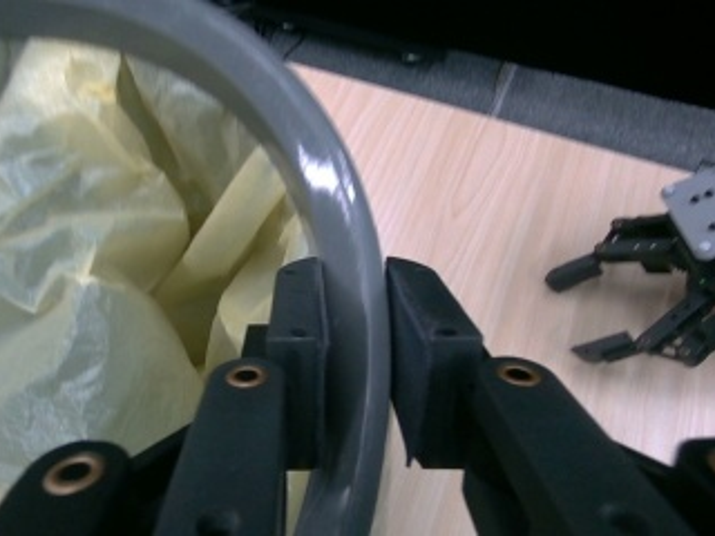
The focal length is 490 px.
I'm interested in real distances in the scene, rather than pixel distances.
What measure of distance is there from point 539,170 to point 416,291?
427mm

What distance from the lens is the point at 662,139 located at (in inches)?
41.05

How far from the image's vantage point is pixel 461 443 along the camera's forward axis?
0.264 ft

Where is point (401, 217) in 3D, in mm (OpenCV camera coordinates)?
(39, -46, 450)

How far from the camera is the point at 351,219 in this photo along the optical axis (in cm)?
10.4

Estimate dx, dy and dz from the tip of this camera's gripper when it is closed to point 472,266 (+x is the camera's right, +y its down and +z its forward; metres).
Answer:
(0.099, -0.009, 0.315)

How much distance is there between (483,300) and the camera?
41.5 cm

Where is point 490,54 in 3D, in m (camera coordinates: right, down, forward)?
(0.286, -0.463, 1.077)

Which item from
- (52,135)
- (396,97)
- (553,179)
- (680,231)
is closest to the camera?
(52,135)

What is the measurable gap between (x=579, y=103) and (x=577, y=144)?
0.692 meters

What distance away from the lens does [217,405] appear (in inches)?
2.46

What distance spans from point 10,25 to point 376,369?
6.26 inches

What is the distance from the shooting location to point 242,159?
16.1 cm

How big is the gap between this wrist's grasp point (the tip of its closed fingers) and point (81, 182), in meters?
0.108

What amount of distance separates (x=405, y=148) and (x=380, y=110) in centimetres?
5.7

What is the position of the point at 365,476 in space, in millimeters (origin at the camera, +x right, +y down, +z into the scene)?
(1, 37, 87)

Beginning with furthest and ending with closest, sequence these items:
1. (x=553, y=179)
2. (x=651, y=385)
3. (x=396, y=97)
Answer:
(x=396, y=97)
(x=553, y=179)
(x=651, y=385)

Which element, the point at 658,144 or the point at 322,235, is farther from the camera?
the point at 658,144

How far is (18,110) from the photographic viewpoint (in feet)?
0.490

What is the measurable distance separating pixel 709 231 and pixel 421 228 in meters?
0.207

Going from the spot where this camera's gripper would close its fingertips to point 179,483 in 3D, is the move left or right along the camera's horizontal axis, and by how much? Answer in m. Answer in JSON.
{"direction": "left", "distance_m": 0.018}

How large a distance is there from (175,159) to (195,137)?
15mm

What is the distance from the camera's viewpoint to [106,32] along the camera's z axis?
0.136 m

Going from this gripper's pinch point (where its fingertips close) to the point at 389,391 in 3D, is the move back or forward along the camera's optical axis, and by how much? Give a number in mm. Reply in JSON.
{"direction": "back", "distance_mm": 21}

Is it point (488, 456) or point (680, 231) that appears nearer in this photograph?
point (488, 456)

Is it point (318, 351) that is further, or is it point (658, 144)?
point (658, 144)

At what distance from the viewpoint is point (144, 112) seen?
16.1cm
